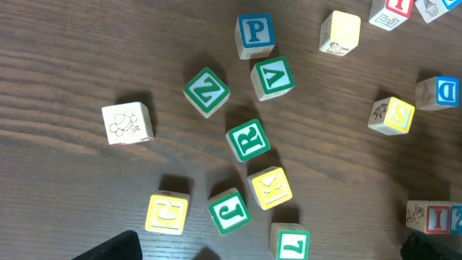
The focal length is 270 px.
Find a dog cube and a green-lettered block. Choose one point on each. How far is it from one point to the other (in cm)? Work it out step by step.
Dog cube: pixel (254, 30), depth ≈ 24.3 cm
Green-lettered block: pixel (229, 213), depth ≈ 23.5 cm
Gap in the image plane ≈ 16.3 cm
Depth gap = 24.3 - 23.5 = 0.8 cm
Total distance = √(gap in the image plane² + depth gap²) = √(16.3² + 0.8²) = 16.3 cm
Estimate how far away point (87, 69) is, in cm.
24.0
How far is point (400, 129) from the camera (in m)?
0.274
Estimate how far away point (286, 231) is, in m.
0.247
